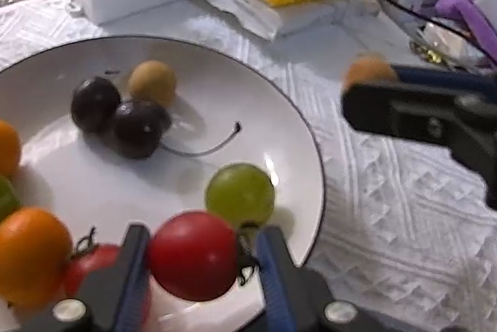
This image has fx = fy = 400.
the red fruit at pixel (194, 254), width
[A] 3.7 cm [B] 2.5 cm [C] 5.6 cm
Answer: B
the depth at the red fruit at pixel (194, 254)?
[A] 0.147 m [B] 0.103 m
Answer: B
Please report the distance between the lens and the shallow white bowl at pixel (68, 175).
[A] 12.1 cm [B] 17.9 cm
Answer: B
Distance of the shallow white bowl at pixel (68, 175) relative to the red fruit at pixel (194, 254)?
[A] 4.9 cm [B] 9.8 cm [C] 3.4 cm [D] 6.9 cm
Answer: B
